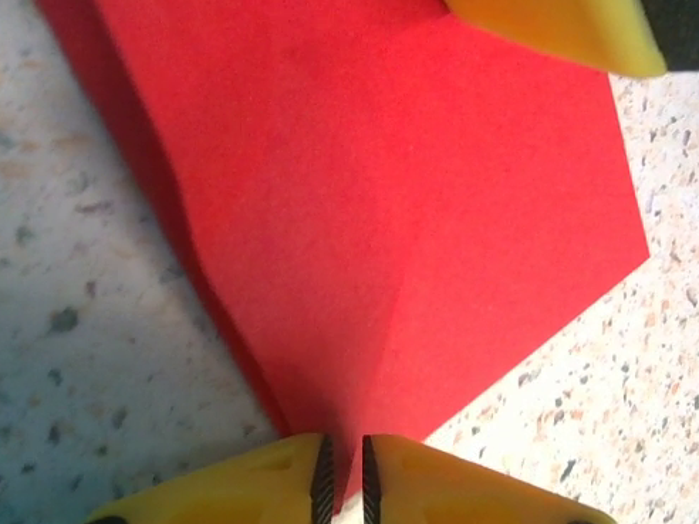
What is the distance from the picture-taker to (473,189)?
0.335ft

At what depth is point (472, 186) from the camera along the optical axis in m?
0.10

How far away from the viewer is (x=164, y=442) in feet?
0.27

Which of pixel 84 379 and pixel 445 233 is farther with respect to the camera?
pixel 445 233

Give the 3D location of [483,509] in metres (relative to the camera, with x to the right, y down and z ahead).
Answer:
(0.017, 0.031, 0.069)

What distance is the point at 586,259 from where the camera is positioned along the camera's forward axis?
11.9cm

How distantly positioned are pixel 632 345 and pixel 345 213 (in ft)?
0.28

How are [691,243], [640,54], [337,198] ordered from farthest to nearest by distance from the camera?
[691,243] > [337,198] > [640,54]

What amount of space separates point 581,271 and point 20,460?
10.8cm

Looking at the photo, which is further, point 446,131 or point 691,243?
point 691,243

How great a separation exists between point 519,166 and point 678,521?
0.381 feet

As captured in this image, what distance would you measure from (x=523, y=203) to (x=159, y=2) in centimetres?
7.3

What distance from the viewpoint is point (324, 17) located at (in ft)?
0.27

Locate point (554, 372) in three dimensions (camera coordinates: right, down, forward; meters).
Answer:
(0.044, 0.024, 0.120)

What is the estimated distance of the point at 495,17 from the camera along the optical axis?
0.08 m

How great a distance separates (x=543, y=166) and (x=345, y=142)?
0.147ft

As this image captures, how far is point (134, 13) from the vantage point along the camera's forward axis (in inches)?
2.71

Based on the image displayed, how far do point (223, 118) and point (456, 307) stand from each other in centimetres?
5.4

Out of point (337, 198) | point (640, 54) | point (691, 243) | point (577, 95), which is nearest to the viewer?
point (640, 54)

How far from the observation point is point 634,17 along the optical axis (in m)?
0.06

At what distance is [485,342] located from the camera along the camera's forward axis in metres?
0.11

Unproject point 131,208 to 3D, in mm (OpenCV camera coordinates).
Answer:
(-30, -7, 75)

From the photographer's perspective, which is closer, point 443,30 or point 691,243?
point 443,30
